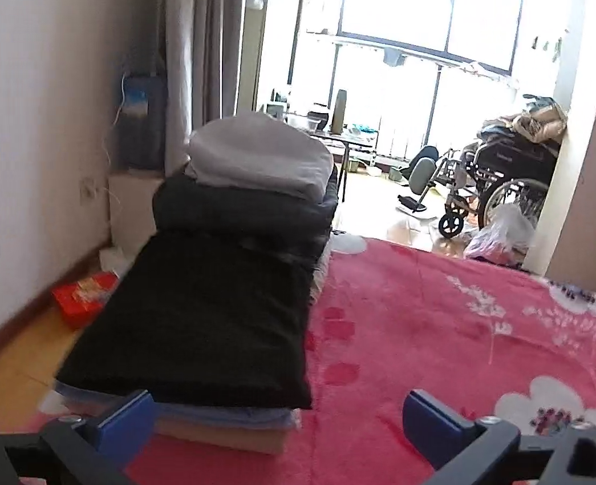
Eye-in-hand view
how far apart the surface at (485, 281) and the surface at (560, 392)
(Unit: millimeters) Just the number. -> 318
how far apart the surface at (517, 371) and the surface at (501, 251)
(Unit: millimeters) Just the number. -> 1607
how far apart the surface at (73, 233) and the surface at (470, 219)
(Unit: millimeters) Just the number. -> 2177
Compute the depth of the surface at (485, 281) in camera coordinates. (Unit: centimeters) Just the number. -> 82.1
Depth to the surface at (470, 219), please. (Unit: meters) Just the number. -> 2.485
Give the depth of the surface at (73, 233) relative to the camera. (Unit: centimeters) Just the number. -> 149.6
